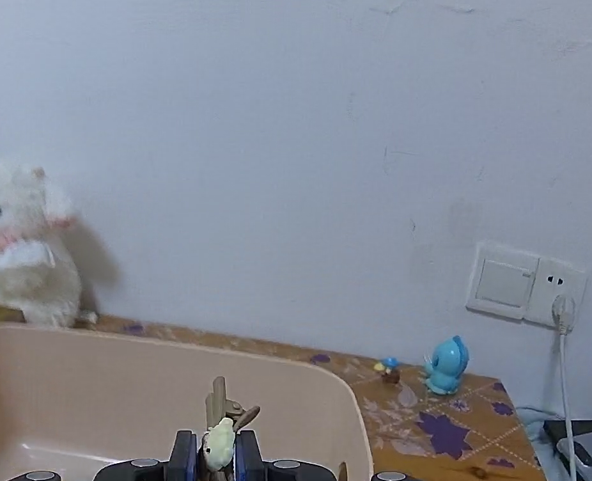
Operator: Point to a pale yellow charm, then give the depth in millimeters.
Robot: (219, 441), 118 millimeters
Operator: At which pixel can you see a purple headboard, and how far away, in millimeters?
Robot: not visible
